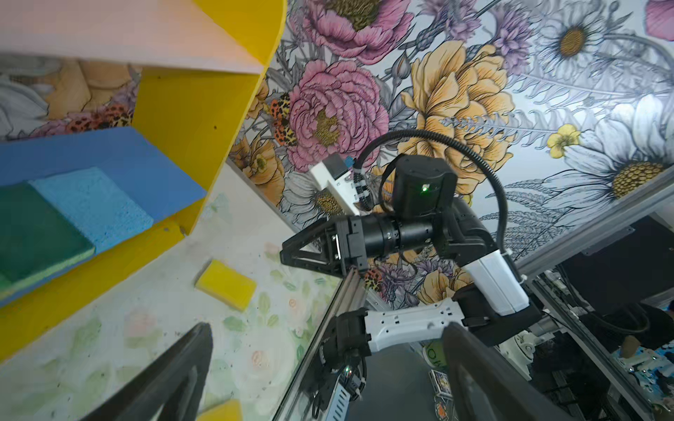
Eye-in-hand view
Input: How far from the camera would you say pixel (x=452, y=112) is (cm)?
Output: It's about 60.3 cm away.
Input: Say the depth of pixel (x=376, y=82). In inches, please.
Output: Roughly 25.5 in from the viewpoint.
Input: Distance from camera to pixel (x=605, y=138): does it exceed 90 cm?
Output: Nope
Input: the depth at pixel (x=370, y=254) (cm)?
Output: 31.0 cm from the camera.
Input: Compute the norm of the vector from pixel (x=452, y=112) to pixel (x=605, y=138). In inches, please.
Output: Estimated: 12.2 in.
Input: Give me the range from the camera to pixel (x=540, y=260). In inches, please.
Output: That's 24.2 in.
